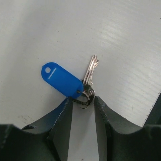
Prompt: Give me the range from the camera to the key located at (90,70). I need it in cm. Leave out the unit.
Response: 15.1

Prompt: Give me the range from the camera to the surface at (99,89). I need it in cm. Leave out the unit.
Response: 15.1

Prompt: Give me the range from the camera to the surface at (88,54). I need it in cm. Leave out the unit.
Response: 15.1

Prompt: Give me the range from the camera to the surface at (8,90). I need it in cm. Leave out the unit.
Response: 15.8

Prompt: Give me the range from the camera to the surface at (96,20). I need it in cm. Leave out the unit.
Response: 15.0

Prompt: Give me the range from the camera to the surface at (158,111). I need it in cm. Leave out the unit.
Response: 14.9

